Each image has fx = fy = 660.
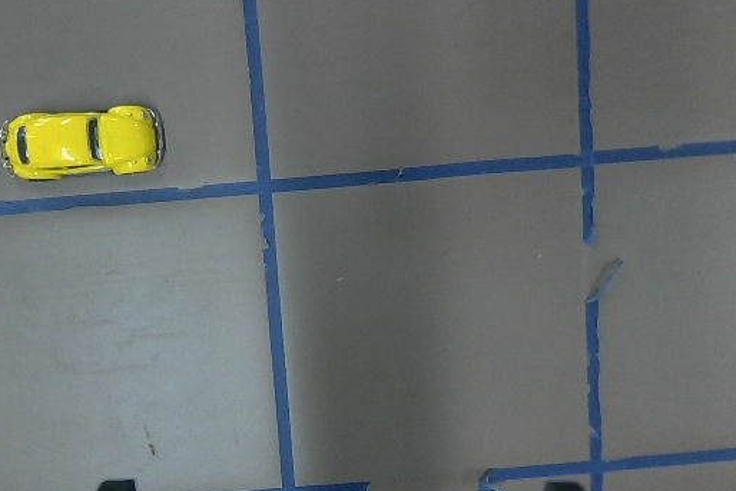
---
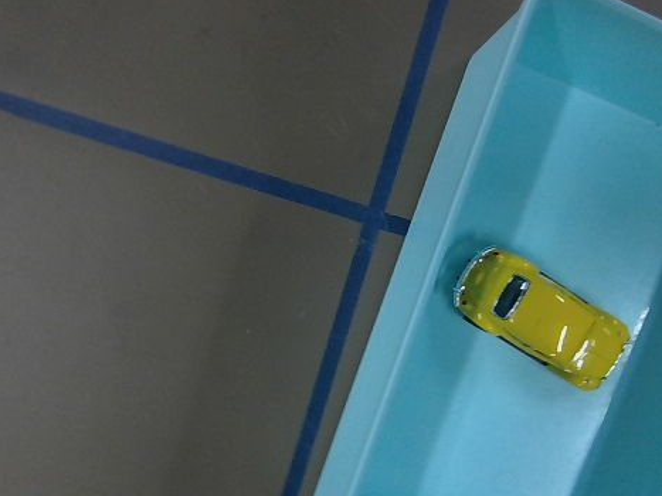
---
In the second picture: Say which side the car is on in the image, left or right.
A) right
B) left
A
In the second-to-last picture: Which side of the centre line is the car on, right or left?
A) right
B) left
B
